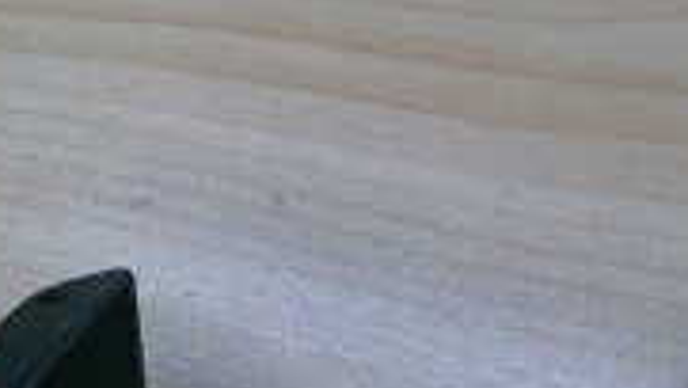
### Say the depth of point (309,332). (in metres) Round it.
Approximately 0.11 m

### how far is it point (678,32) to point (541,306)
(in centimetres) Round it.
Approximately 6 cm

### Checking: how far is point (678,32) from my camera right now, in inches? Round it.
Approximately 5 in

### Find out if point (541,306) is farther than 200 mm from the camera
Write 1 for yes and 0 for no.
0

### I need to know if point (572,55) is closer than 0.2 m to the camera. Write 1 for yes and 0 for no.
1

